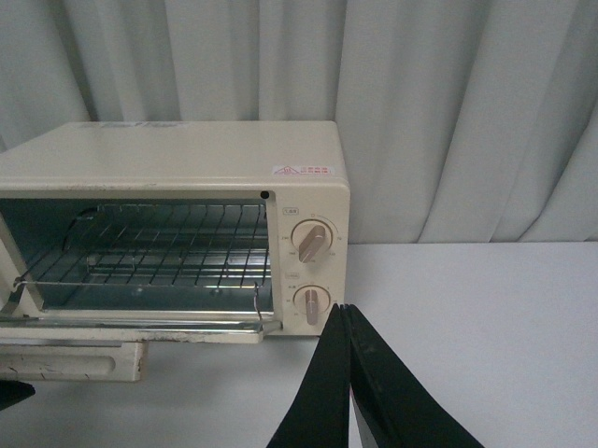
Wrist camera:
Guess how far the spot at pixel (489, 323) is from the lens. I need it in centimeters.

45.9 centimeters.

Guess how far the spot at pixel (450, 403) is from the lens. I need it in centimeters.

36.5 centimeters.

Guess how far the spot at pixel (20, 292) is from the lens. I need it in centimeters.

36.7 centimeters.

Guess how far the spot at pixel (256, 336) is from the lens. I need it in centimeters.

24.9 centimeters.

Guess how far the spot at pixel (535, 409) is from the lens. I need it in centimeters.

36.2 centimeters.

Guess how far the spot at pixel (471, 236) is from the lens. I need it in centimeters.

58.9 centimeters.

